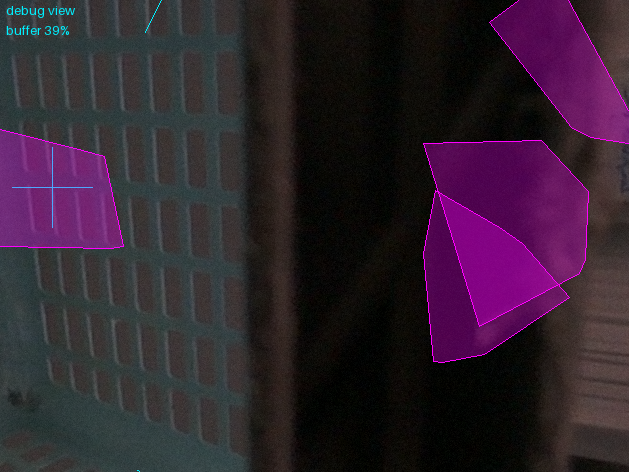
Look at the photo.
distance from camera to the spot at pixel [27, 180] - 323 millimetres
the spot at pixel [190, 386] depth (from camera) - 300 millimetres
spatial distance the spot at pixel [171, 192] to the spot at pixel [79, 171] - 49 millimetres
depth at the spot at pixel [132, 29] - 277 millimetres
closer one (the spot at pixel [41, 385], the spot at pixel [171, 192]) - the spot at pixel [171, 192]
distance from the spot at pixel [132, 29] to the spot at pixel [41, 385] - 171 millimetres
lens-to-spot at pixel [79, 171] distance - 308 millimetres
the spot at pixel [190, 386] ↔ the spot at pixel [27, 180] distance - 113 millimetres
